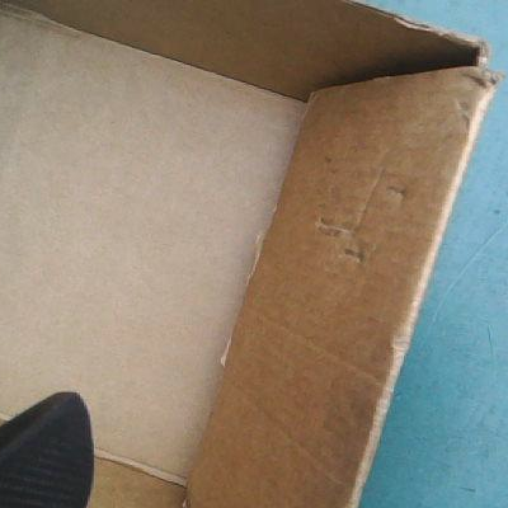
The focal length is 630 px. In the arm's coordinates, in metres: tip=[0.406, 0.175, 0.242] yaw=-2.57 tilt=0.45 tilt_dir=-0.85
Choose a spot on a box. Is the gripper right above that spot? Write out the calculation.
Box: pixel (186, 202)
Spot straight below the gripper: (340, 404)
Error right in the picture: about -0.074 m
Error up in the picture: about 0.076 m
Picture right, in the arm's axes = (cos(yaw), sin(yaw)) = (cos(-2.57), sin(-2.57)) = (-0.841, -0.541)
Picture up, in the arm's axes = (-sin(yaw), cos(yaw)) = (0.541, -0.841)
Move = error right * picture right + error up * picture up = -0.074 * (-0.841, -0.541) + 0.076 * (0.541, -0.841) = (0.103, -0.024) m
New position = tip + move = (0.406, 0.175) + (0.103, -0.024) = (0.509, 0.151) m
Distance to move = sqrt(0.103^2 + (-0.024)^2) = 0.106 m
Lined up (within 0.02 m)? 0.106 >= 0.02, so no
